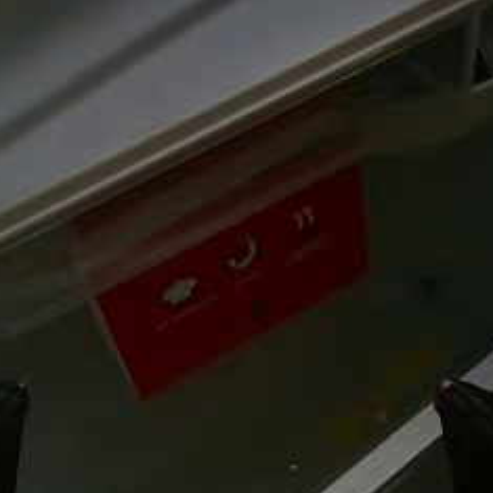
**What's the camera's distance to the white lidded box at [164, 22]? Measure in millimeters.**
286 mm

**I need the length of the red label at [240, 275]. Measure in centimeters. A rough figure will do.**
11 cm

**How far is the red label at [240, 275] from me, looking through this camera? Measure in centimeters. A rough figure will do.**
31 cm

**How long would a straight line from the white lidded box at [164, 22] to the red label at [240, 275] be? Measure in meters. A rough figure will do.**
0.09 m

